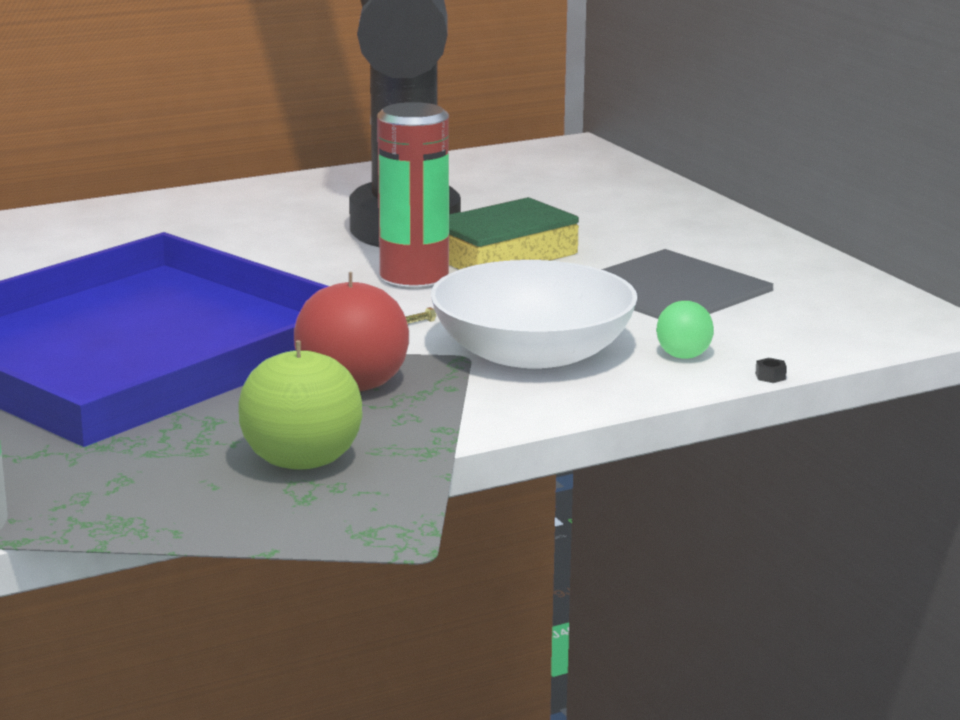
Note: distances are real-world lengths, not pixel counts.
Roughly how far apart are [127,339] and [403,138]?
249mm

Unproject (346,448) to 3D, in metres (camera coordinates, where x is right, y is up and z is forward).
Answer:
(-0.080, -0.053, 1.108)

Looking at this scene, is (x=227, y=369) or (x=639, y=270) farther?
(x=639, y=270)

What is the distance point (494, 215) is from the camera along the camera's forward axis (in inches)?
58.23

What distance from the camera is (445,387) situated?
1235mm

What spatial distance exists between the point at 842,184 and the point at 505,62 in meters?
0.48

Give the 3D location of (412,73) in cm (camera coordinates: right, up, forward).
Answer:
(-5.3, 22.3, 144.9)

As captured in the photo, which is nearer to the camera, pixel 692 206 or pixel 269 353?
pixel 269 353

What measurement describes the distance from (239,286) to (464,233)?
0.18 m

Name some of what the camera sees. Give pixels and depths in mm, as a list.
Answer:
- bowl (533,308): 1337 mm
- can (413,194): 1379 mm

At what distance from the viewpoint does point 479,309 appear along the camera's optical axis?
4.348 ft

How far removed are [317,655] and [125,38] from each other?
0.71 meters

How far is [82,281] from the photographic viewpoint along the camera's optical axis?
1.39 meters

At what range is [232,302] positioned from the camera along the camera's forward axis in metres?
1.37

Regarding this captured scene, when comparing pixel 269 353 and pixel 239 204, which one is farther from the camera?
pixel 239 204

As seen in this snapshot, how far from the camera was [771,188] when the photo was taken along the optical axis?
1573mm

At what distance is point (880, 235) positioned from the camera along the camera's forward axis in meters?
1.45

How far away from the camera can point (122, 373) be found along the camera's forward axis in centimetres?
124.6
